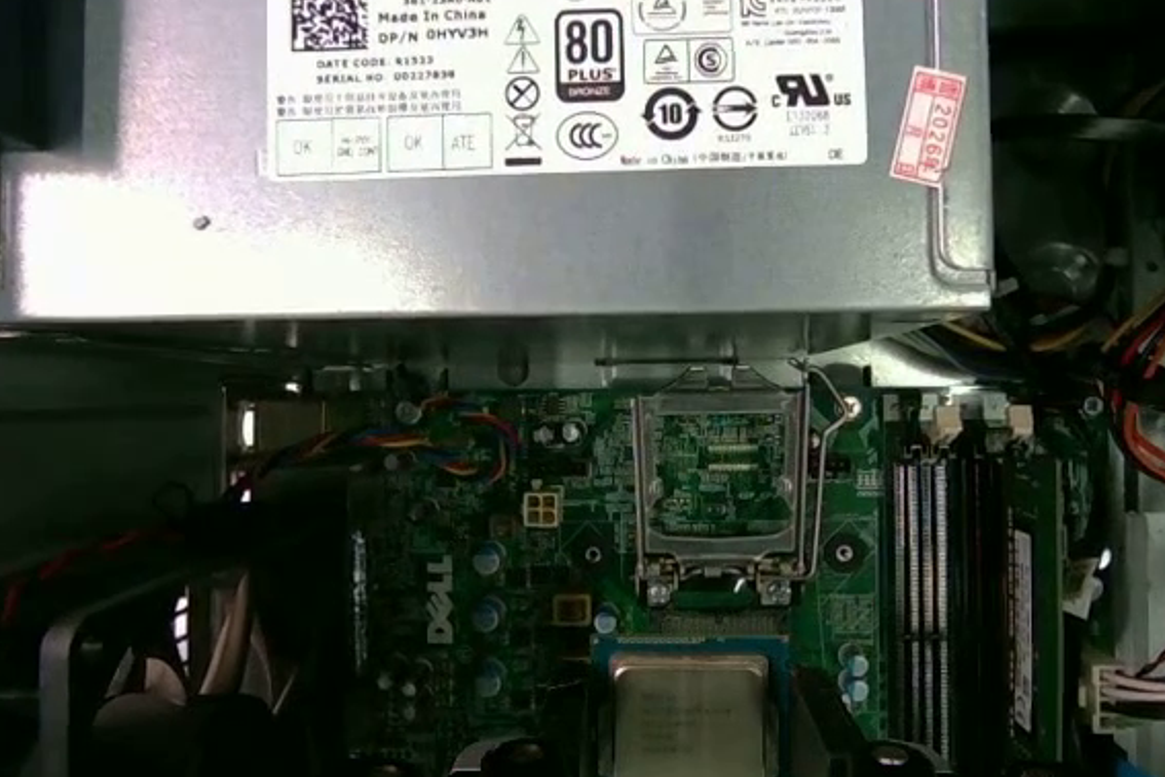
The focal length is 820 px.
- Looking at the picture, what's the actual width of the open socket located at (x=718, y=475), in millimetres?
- Close to 49 millimetres.
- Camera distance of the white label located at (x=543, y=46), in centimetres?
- 10.5 centimetres.
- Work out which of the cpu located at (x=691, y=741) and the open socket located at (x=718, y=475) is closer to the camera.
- The cpu is closer to the camera.
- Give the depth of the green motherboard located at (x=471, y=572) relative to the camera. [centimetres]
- 24.4 centimetres, roughly.
